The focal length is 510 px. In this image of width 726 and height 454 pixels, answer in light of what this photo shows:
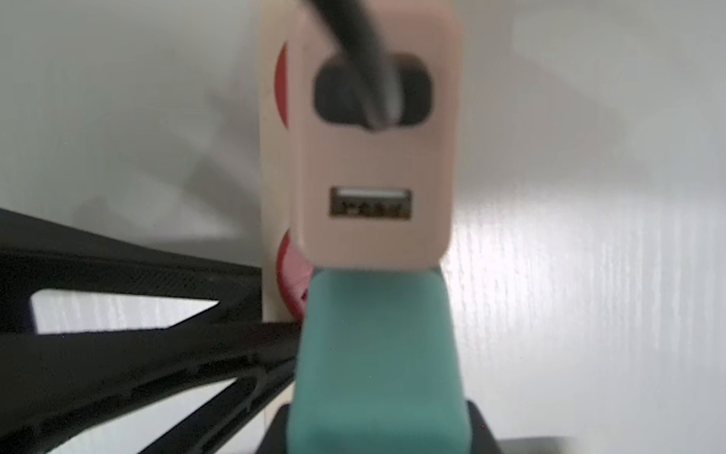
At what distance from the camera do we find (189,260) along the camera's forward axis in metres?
0.147

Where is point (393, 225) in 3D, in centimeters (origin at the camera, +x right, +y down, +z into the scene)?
(0.5, -0.1, 7.7)

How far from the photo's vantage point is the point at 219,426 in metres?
0.163

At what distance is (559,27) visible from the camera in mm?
141

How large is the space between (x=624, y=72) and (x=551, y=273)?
0.201 ft

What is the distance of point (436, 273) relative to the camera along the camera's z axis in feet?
0.324

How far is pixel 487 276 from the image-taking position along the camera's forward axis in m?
0.167

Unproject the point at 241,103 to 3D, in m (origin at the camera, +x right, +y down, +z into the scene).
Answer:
(-0.038, -0.036, 0.156)

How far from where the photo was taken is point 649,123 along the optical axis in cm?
14.7

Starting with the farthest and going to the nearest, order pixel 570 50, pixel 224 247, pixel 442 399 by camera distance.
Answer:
pixel 224 247, pixel 570 50, pixel 442 399

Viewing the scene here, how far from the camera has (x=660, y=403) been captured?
0.176 metres

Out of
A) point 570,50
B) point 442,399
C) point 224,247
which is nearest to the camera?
point 442,399

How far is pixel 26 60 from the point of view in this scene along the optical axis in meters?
0.159

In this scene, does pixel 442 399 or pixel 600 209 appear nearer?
pixel 442 399

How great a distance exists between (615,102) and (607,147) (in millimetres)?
13

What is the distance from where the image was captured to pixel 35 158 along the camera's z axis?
0.169 meters

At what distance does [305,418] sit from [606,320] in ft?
0.417

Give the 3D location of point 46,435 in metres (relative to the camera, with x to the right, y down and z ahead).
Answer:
(-0.067, 0.040, 0.117)

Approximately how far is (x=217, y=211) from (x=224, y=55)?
0.154 feet

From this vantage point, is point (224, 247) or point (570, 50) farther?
point (224, 247)

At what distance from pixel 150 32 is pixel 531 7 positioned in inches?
4.52

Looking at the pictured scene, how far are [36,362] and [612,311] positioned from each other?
0.157 metres

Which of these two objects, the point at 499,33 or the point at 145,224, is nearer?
the point at 499,33
